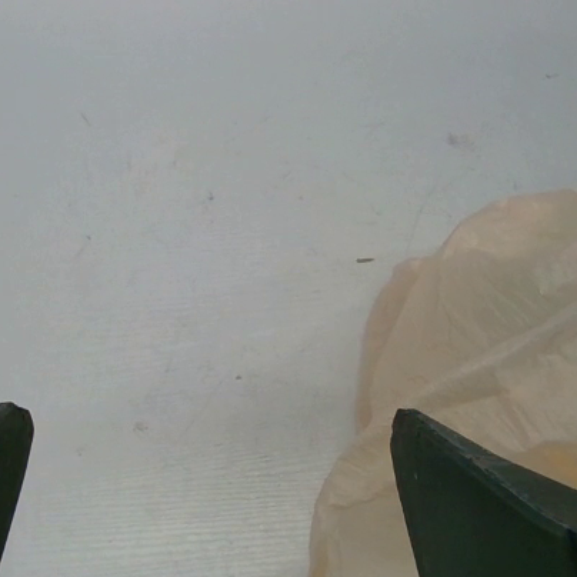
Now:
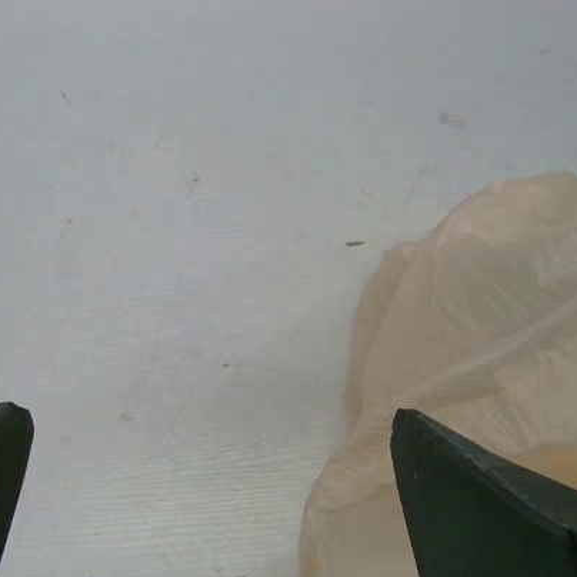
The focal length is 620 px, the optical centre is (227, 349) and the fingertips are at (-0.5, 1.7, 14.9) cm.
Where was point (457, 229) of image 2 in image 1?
[463, 243]
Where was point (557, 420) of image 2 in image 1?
[558, 420]
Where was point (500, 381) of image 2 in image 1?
[502, 382]
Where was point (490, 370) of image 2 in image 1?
[493, 371]
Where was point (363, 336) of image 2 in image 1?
[373, 349]
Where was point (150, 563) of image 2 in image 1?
[163, 570]
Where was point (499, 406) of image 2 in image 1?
[501, 406]
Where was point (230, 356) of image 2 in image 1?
[243, 368]
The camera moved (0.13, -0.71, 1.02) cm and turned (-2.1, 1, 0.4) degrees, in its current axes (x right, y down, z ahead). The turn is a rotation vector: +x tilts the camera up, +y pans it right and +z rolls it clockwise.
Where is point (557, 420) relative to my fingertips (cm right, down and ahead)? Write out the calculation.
In image 1: (558, 420)
Lens distortion: small
Without the rotation = (558, 420) rotated by (2.1, -1, -0.4) degrees = (544, 394)
Disparity in y = 394 - 420 = -26 px
Pixels from centre = 394 - 349 = 45 px
Depth = (focal length × move down - pixels from centre × move ahead) / disparity = (620 × (-0.71) - 45 × 1.02) / (-26) = (-440.2 - 45.9) / (-26) = -486.1 / (-26) = 18.7 cm
Right of the camera = (x - centre x) × depth / focal length = (557 - 227) × 18.7 / 620 = 10.0 cm
Down from the camera = (y - centre y) × depth / focal length = (420 - 349) × 18.7 / 620 = 2.1 cm
From the fingertips = (right, down, depth) - fingertips = (10.0, 2.1, 18.7) - (-0.5, 1.7, 14.9) = (10.5, 0.4, 3.8) cm
Between the fingers? no
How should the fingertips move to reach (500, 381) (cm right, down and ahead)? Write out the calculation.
In image 1: (502, 382)
Lens distortion: small
Without the rotation = (502, 382) rotated by (2.1, -1, -0.4) degrees = (489, 357)
Disparity in y = 357 - 381 = -24 px
Pixels from centre = 357 - 349 = 8 px
Depth = (focal length × move down - pixels from centre × move ahead) / disparity = (620 × (-0.71) - 8 × 1.02) / (-24) = (-440.2 - 8.16) / (-24) = -448.36 / (-24) = 18.7 cm
Right of the camera = (x - centre x) × depth / focal length = (500 - 227) × 18.7 / 620 = 8.2 cm
Down from the camera = (y - centre y) × depth / focal length = (381 - 349) × 18.7 / 620 = 1.0 cm
From the fingertips = (right, down, depth) - fingertips = (8.2, 1.0, 18.7) - (-0.5, 1.7, 14.9) = (8.7, -0.7, 3.8) cm
Between the fingers? no
